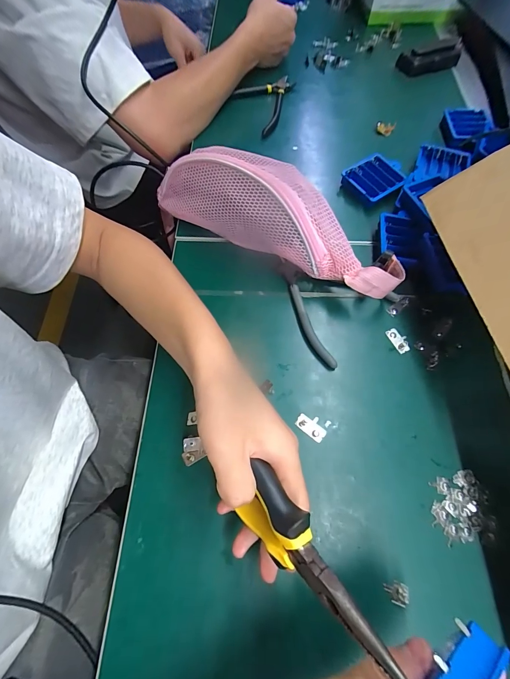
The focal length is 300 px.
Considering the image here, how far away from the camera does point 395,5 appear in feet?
1.891

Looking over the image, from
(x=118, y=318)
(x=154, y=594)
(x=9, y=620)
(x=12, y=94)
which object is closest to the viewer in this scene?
(x=154, y=594)

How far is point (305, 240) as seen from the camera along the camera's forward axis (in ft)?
1.018

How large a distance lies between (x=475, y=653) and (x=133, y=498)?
249 mm

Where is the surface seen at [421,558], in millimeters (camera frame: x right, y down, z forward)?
(140, 184, 251)

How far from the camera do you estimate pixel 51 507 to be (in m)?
0.329

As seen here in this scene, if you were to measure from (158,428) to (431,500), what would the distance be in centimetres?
25.8

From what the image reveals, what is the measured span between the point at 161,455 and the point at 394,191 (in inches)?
16.65

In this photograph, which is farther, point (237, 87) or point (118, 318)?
point (118, 318)

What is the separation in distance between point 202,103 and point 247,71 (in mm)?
129

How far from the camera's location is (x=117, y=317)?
4.107ft

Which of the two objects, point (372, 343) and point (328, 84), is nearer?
point (372, 343)

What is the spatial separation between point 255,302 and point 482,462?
27.3 centimetres

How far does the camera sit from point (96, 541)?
38.1 cm

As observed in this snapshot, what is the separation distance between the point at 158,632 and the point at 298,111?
2.221ft

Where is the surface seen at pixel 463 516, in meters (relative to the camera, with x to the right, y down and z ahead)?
(0.182, 0.155, 0.261)

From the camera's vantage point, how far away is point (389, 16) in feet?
1.920

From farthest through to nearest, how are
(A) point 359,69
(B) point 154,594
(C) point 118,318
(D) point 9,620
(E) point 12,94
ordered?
1. (C) point 118,318
2. (A) point 359,69
3. (E) point 12,94
4. (D) point 9,620
5. (B) point 154,594

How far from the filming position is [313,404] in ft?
0.985

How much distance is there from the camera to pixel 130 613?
0.231 meters

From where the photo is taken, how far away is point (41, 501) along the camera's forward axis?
32.5 centimetres

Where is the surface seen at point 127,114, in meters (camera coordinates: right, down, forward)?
(-0.168, -0.298, 0.396)

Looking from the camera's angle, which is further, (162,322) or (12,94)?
(12,94)
